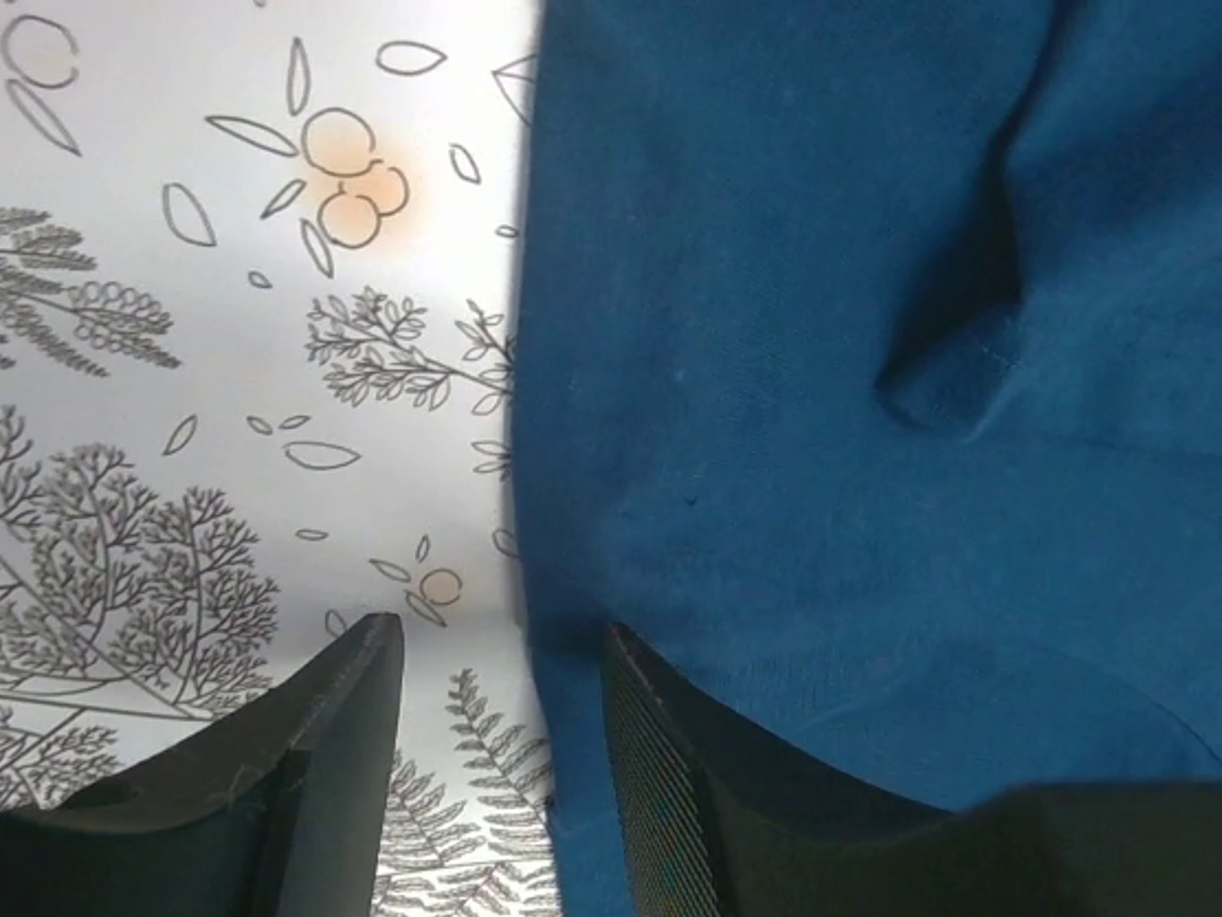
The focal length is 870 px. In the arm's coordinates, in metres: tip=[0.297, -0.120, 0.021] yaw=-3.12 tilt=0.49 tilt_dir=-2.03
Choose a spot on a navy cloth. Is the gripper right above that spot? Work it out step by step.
Navy cloth: at (867, 407)
Spot straight below the gripper: (485, 619)
Gap right in the picture ≈ 0.066 m
Gap up in the picture ≈ 0.037 m
Picture right, in the arm's axes = (cos(yaw), sin(yaw)) = (cos(-3.12), sin(-3.12)) = (-1.000, -0.022)
Picture up, in the arm's axes = (-sin(yaw), cos(yaw)) = (0.022, -1.000)
Move = gap right * picture right + gap up * picture up = 0.066 * (-1.000, -0.022) + 0.037 * (0.022, -1.000) = (-0.065, -0.038) m
Target = tip + move = (0.297, -0.120) + (-0.065, -0.038) = (0.232, -0.158) m
Length of the move = sqrt((-0.065)^2 + (-0.038)^2) = 0.075 m
Lined up (within 0.02 m)? 0.075 >= 0.02, so no
